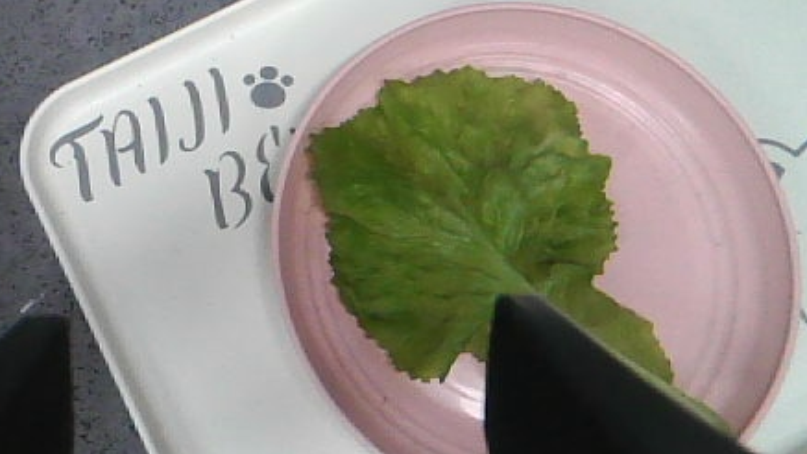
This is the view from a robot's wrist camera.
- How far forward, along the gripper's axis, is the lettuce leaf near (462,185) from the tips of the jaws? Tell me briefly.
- Looks like 227 millimeters.
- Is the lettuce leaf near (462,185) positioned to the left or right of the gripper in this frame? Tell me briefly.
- My answer: right.
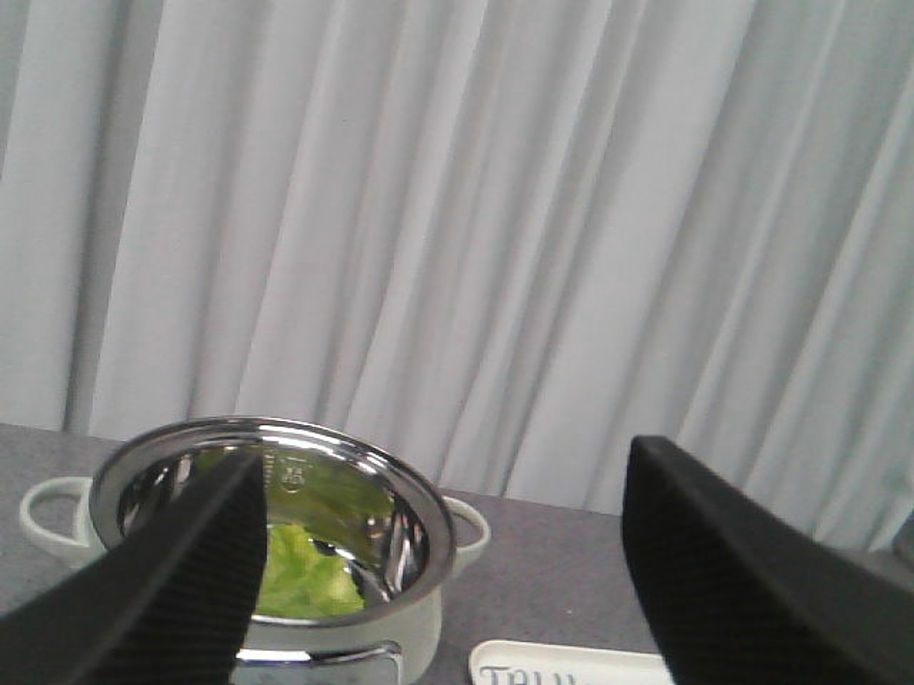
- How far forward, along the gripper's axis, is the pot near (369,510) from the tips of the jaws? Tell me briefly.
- Looks like 349 millimeters.
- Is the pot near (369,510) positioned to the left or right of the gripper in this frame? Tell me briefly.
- My answer: left.
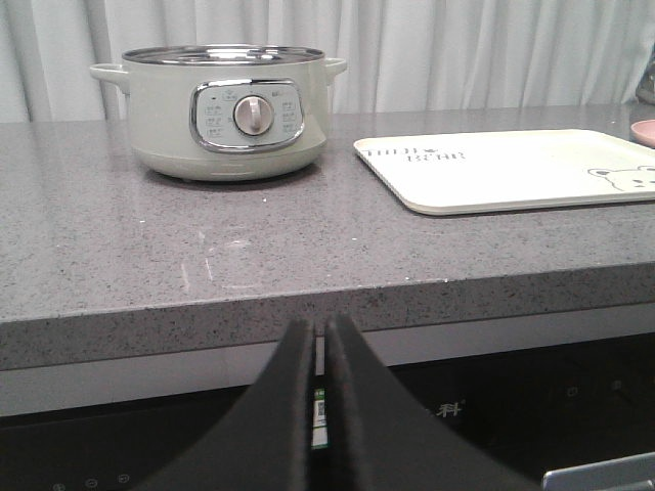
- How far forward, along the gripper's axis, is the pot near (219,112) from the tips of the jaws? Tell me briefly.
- Looks like 419 millimeters.
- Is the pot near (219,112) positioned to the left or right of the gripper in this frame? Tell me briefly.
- My answer: left.
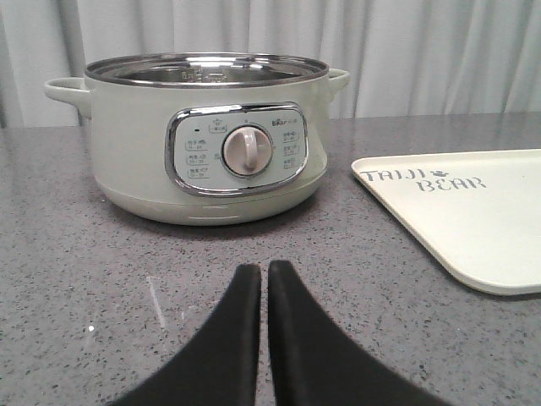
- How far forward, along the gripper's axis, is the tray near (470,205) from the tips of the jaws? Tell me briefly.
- Looks like 287 millimeters.
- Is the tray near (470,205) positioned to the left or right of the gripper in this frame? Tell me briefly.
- My answer: right.
